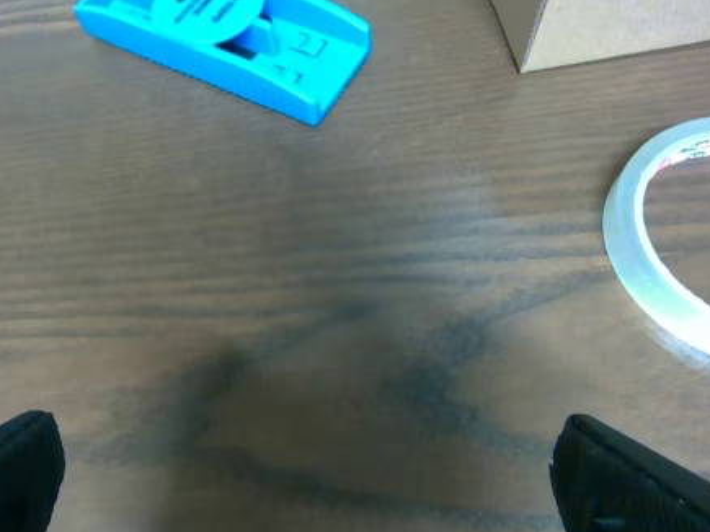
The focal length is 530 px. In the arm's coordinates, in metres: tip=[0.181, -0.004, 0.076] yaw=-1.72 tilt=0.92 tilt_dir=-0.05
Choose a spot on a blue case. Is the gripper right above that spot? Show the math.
Blue case: at (209, 18)
Spot straight below the gripper: (331, 476)
Offset right in the image ≈ -0.050 m
Offset up in the image ≈ 0.187 m
Image right, in the arm's axes = (cos(yaw), sin(yaw)) = (cos(-1.72), sin(-1.72)) = (-0.149, -0.989)
Image up, in the arm's axes = (-sin(yaw), cos(yaw)) = (0.989, -0.149)
Move = offset right × image right + offset up × image up = -0.050 × (-0.149, -0.989) + 0.187 × (0.989, -0.149) = (0.192, 0.022) m
Goal = tip + move = (0.181, -0.004) + (0.192, 0.022) = (0.373, 0.018) m
Length of the move = √(0.192² + 0.022²) = 0.193 m
Lined up (within 0.02 m)? 0.193 ≥ 0.02, so no
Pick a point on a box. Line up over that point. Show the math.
Box: at (586, 10)
Spot straight below the gripper: (331, 476)
Offset right in the image ≈ 0.108 m
Offset up in the image ≈ 0.172 m
Image right, in the arm's axes = (cos(yaw), sin(yaw)) = (cos(-1.72), sin(-1.72)) = (-0.149, -0.989)
Image up, in the arm's axes = (-sin(yaw), cos(yaw)) = (0.989, -0.149)
Move = offset right × image right + offset up × image up = 0.108 × (-0.149, -0.989) + 0.172 × (0.989, -0.149) = (0.154, -0.132) m
Goal = tip + move = (0.181, -0.004) + (0.154, -0.132) = (0.335, -0.136) m
Length of the move = √(0.154² + (-0.132)²) = 0.203 m
Lined up before the move (within 0.02 m)? 0.203 ≥ 0.02, so no
